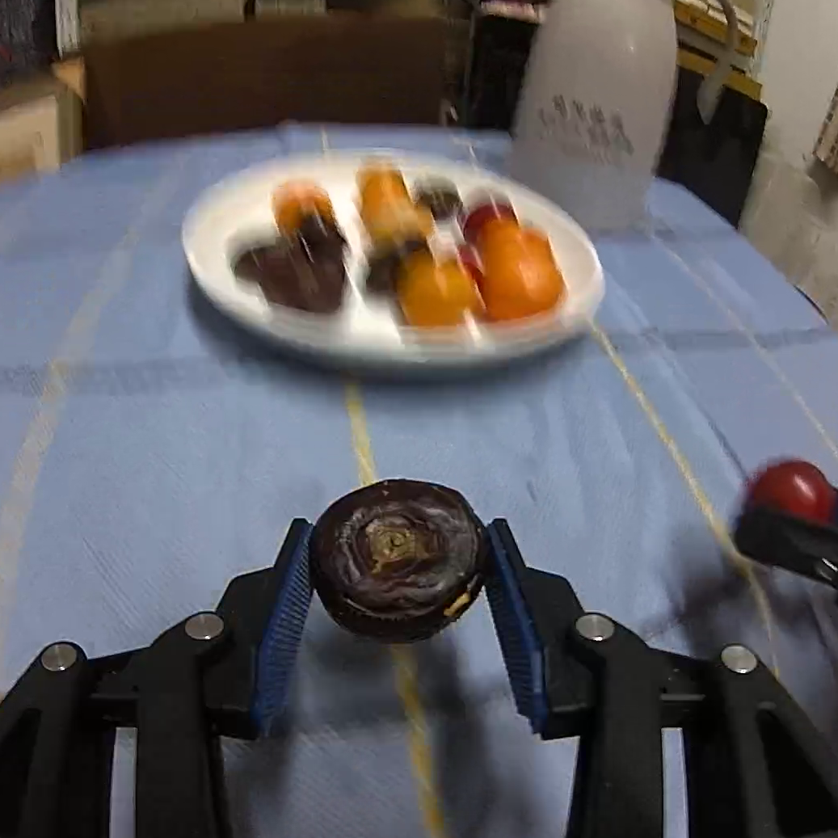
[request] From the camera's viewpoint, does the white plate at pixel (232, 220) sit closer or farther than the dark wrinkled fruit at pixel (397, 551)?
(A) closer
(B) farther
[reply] B
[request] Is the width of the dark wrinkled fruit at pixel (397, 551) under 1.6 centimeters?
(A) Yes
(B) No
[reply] B
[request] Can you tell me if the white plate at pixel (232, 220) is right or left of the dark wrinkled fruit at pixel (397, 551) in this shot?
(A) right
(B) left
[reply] B
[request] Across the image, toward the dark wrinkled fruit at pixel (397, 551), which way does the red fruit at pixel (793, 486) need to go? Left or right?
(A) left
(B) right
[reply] A
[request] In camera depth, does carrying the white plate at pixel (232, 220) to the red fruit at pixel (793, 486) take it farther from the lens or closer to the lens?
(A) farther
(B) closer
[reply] B
